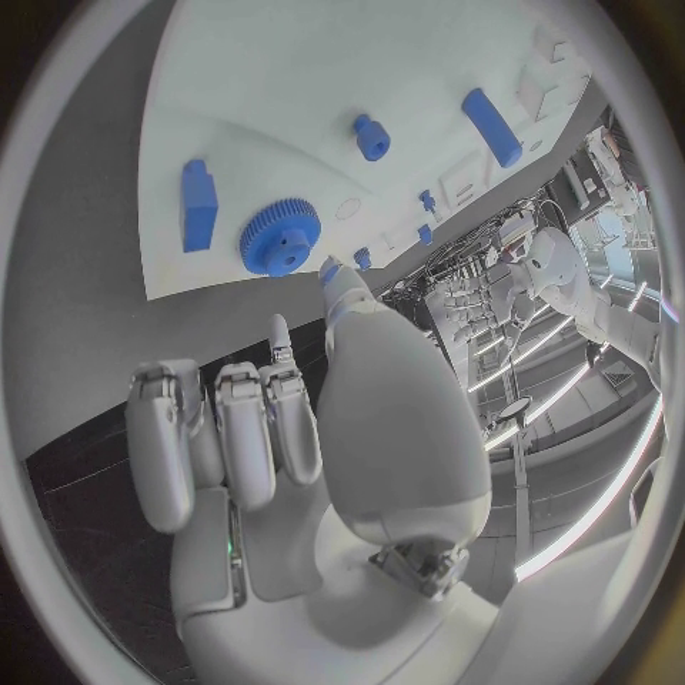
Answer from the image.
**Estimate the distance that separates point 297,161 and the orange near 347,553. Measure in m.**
I can't find the orange in this picture.

**What distance is there between the block near 199,204 and point 298,224 in m?**
approx 0.074 m

**Point to a gear, then give the depth in m.**
278,236, 0.113 m

**What is the distance between the camera and point 183,341 in m?**
Roughly 0.199 m from the viewpoint.

